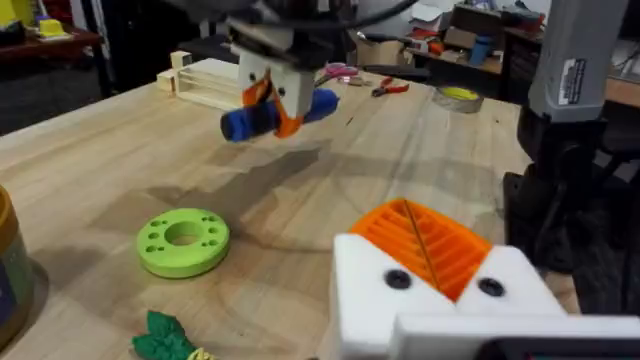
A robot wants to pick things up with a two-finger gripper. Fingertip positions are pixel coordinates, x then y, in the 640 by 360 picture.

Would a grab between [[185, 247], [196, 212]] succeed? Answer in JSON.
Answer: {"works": true}

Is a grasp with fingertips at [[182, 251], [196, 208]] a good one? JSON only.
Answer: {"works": true}

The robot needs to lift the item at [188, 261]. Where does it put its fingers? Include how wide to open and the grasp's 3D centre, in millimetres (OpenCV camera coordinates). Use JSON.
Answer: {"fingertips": [[182, 243], [195, 290]], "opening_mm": 66, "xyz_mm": [-125, 80, 355]}

